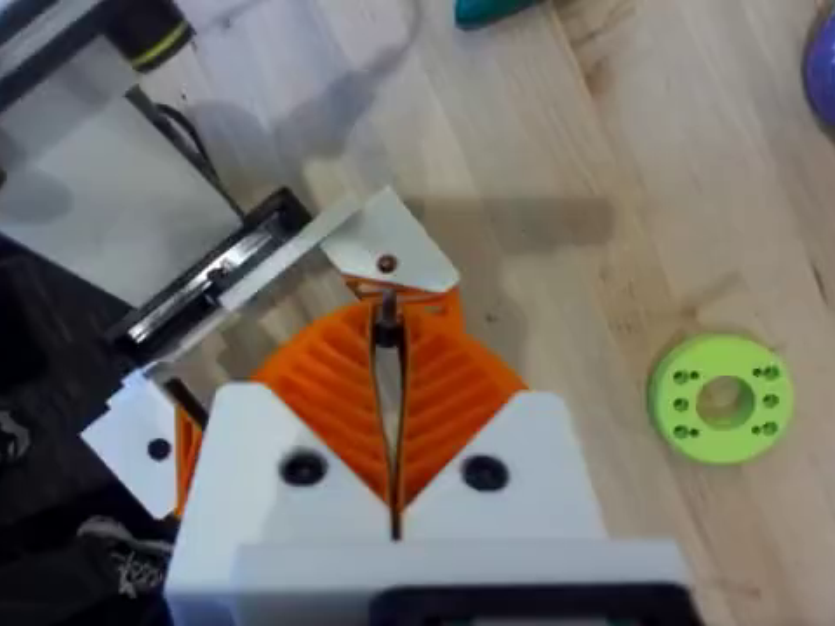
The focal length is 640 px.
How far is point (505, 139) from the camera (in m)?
0.427
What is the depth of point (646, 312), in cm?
43.5
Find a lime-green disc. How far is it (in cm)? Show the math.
Location: (719, 432)
Edges: (647, 399), (794, 399)
Span in the image = 794 − 647 = 147 px
True span ≈ 9.2 cm
Distance = focal length × true span / span in the image = 640 × 9.2 / 147 = 40.1 cm
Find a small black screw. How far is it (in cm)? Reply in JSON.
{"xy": [482, 468], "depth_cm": 14.1}
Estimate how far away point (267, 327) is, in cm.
46.3
